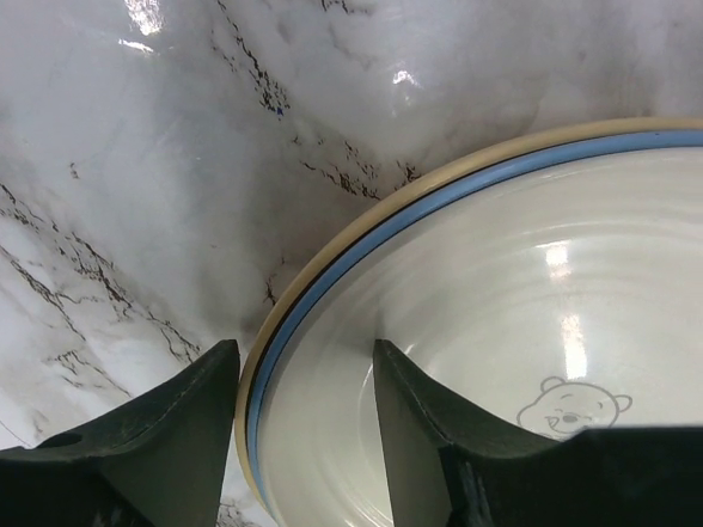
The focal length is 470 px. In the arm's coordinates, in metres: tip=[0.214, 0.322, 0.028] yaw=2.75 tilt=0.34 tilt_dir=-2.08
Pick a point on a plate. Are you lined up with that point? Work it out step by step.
Plate: at (539, 289)
Where the gripper would land: (304, 351)
Gap right in the picture ≈ 0.070 m
Gap up in the picture ≈ 0.022 m
Picture right, in the arm's axes = (cos(yaw), sin(yaw)) = (cos(2.75), sin(2.75)) = (-0.924, 0.382)
Picture up, in the arm's axes = (-sin(yaw), cos(yaw)) = (-0.382, -0.924)
Move = gap right * picture right + gap up * picture up = 0.070 * (-0.924, 0.382) + 0.022 * (-0.382, -0.924) = (-0.073, 0.006) m
Goal = tip + move = (0.214, 0.322) + (-0.073, 0.006) = (0.141, 0.328) m
Distance to move = sqrt((-0.073)^2 + 0.006^2) = 0.073 m
Lined up (within 0.02 m)? 0.073 >= 0.02, so no
